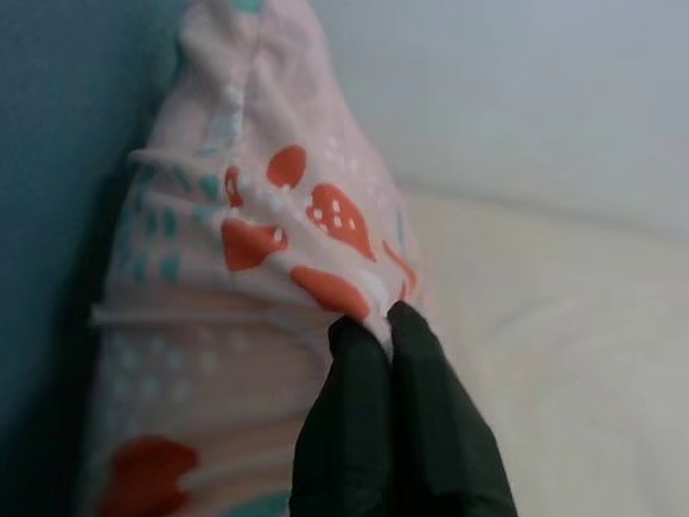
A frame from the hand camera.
With the spot at pixel (372,307) as zero, what's the depth of the spot at pixel (566,427)?
=> It's 47.1 centimetres farther away.
With the spot at pixel (387,314) as zero, what's the depth of the spot at pixel (227,46)?
=> It's 9.0 centimetres farther away.
With the spot at pixel (493,477) as zero, what's the depth of the spot at pixel (549,410)?
=> It's 50.8 centimetres farther away.
How distant is the spot at pixel (387,314) from the spot at pixel (566,427)?
=> Straight line: 56.7 centimetres.
Depth reading at the spot at pixel (632,486)?
=> About 52.9 centimetres from the camera.
